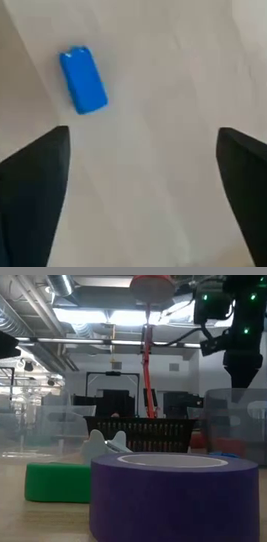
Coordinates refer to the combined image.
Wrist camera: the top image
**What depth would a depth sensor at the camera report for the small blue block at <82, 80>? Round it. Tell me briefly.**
The distance between the lens and the small blue block at <82, 80> is 8 in.

